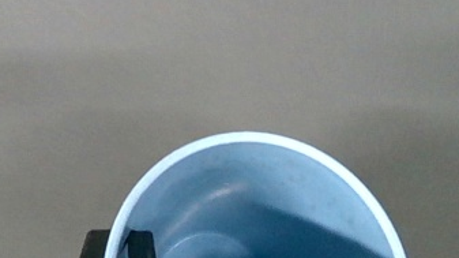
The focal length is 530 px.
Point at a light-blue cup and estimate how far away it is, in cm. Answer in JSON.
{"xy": [251, 212], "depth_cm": 18.9}
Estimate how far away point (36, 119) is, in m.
0.33
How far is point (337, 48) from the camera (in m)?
0.26
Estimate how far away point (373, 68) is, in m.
0.26
